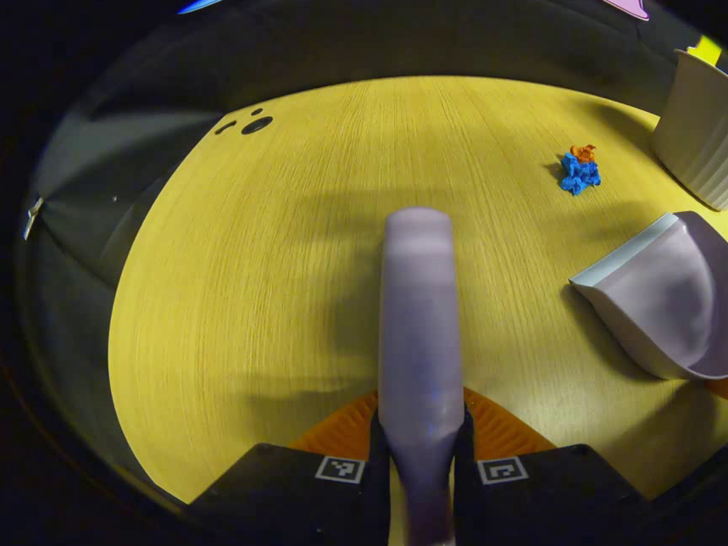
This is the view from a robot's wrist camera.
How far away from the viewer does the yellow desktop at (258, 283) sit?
207 millimeters
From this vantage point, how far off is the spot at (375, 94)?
332 millimeters
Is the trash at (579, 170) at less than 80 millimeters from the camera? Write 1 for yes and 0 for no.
0
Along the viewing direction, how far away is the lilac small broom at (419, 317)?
120 millimeters
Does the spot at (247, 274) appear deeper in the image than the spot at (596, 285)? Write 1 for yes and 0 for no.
1
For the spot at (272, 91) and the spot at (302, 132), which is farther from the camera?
the spot at (272, 91)
